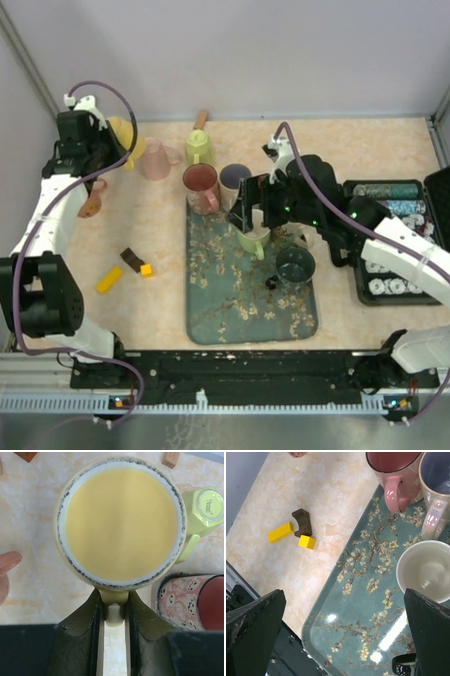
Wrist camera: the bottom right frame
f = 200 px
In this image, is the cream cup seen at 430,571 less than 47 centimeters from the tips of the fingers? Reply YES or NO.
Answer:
YES.
